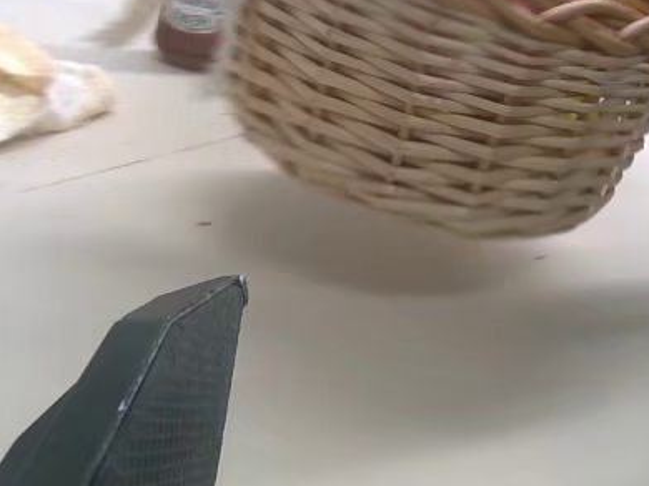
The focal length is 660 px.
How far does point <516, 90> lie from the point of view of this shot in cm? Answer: 22.0
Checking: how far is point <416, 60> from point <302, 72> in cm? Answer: 4.4
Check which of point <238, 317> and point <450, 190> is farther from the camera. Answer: point <450, 190>
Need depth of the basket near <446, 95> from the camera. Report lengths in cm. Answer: 22.6
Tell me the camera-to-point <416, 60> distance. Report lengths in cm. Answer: 22.1
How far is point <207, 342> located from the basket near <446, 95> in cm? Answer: 16.3
